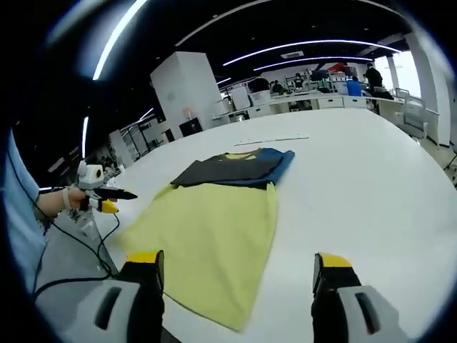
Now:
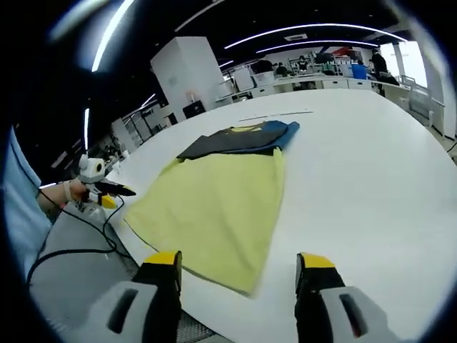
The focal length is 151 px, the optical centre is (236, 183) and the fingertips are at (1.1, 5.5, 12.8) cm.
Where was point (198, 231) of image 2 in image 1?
[189, 265]
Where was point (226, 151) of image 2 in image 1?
[219, 182]
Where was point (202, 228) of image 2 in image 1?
[193, 263]
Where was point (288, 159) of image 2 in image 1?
[281, 194]
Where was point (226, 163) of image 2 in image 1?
[219, 194]
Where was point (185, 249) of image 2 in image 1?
[175, 280]
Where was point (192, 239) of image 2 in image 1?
[184, 272]
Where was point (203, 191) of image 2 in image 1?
[196, 225]
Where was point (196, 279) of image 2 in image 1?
[186, 312]
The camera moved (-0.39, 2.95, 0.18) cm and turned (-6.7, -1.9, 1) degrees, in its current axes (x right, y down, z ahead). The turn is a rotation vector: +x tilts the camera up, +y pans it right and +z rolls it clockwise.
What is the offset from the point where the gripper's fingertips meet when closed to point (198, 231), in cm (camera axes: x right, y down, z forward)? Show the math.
In image 1: (189, 265)
Lens distortion: too large to triangulate
Estimated depth ≈ 19.3 cm
Right of the camera ≈ -5.2 cm
Down from the camera ≈ 6.4 cm
From the fingertips = (right, down, depth) − fingertips = (-5.2, 6.4, 19.3) − (1.1, 5.5, 12.8) = (-6.3, 0.9, 6.5) cm
If I closed now, would that point be between the fingertips? no
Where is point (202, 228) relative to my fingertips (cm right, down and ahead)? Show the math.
In image 1: (193, 263)
Lens distortion: too large to triangulate
Estimated depth ≈ 19.4 cm
Right of the camera ≈ -4.6 cm
Down from the camera ≈ 6.0 cm
From the fingertips = (right, down, depth) − fingertips = (-4.6, 6.0, 19.4) − (1.1, 5.5, 12.8) = (-5.7, 0.5, 6.6) cm
If I closed now, would that point be between the fingertips? no
